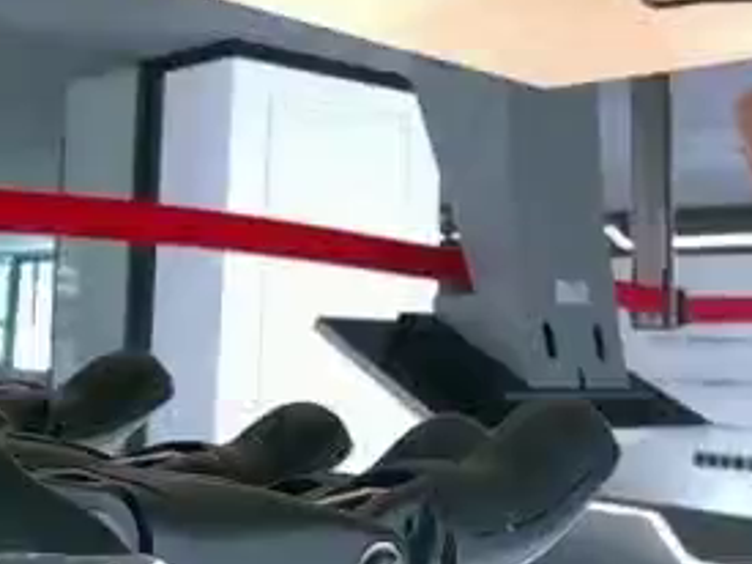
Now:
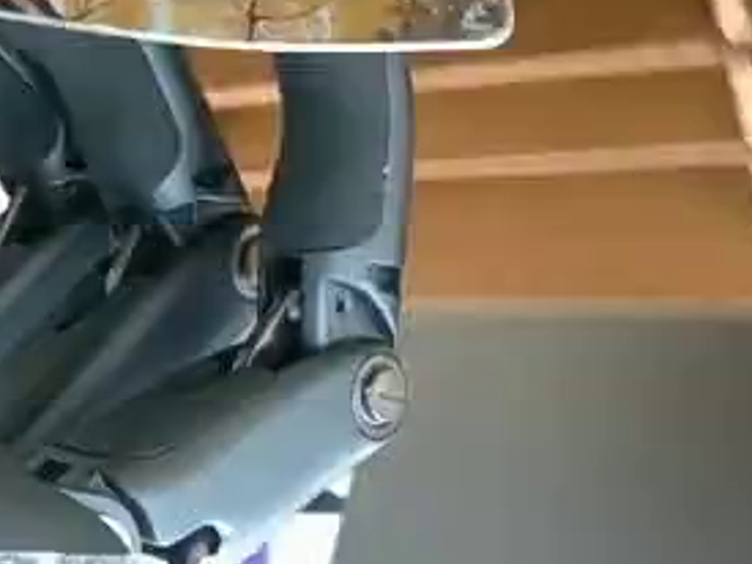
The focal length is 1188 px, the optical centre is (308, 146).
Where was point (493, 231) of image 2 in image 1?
out of view
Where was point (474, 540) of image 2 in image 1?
out of view
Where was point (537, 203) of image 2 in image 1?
out of view
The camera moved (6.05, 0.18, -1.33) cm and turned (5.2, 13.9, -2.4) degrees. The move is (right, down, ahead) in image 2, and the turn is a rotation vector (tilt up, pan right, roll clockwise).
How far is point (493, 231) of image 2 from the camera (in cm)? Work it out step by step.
Match in image 1: out of view, so can't triangulate
Depth by eye ≈ 23.6 cm
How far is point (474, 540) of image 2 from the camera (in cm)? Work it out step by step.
Match in image 1: out of view, so can't triangulate
Depth by eye ≈ 29.6 cm
